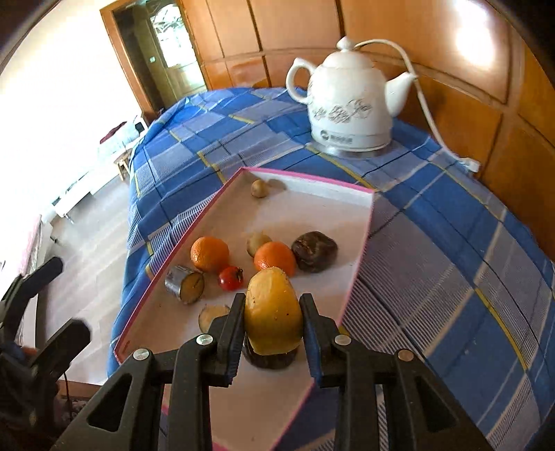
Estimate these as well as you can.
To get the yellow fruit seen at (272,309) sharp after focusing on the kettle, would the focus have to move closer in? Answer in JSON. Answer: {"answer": "yes"}
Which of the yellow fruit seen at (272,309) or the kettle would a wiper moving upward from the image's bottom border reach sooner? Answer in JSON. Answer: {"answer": "the yellow fruit"}
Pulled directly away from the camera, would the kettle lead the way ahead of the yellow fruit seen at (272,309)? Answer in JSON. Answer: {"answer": "yes"}
